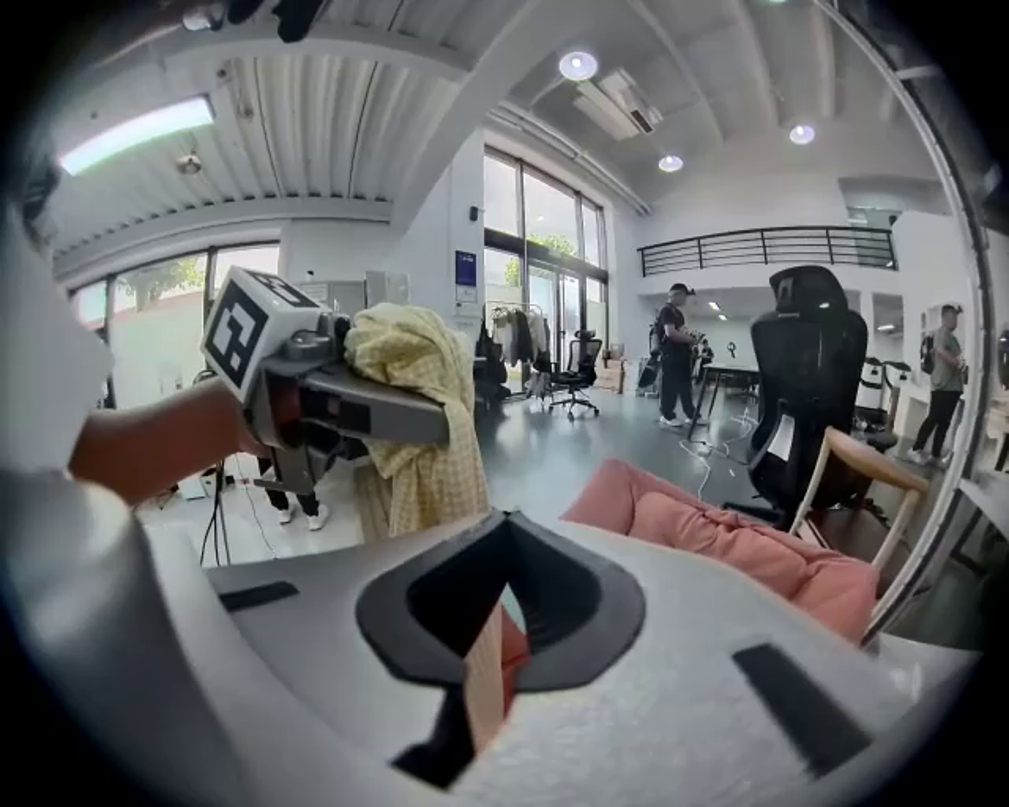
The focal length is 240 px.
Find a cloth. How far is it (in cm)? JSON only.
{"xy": [450, 468], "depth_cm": 14.8}
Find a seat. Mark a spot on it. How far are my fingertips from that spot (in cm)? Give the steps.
Where the fingertips would meet: at (493, 508), depth ≈ 10.7 cm
Seat: at (584, 352), depth ≈ 336.9 cm
Forward = object depth − fingertip depth = 336.9 − 10.7 = 326.2 cm
Right of the fingertips ≈ 112.7 cm
Down from the fingertips ≈ -70.9 cm
Total distance = √(forward² + right² + down²) = √(326.2² + 112.7² + (-70.9)²) = 352.3 cm
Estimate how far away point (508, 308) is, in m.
3.64
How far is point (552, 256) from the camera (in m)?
4.12
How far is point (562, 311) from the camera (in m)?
4.54
